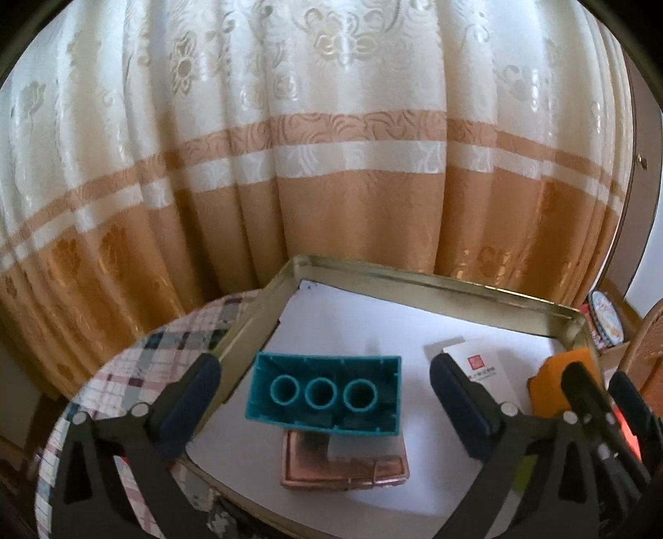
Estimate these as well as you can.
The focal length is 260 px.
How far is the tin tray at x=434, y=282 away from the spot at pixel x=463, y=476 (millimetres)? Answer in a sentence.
The vector from the tin tray at x=434, y=282 to the spot at pixel x=463, y=476 has a length of 156 millimeters.
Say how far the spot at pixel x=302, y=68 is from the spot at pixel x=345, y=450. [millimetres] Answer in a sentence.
The direct distance between the spot at pixel x=302, y=68 and the spot at pixel x=345, y=450 works out to 304 millimeters.
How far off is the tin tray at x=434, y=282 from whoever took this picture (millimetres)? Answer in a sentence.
From the viewpoint of this photo, the tin tray at x=434, y=282 is 201 millimeters away.
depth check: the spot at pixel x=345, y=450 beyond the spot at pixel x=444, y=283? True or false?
false
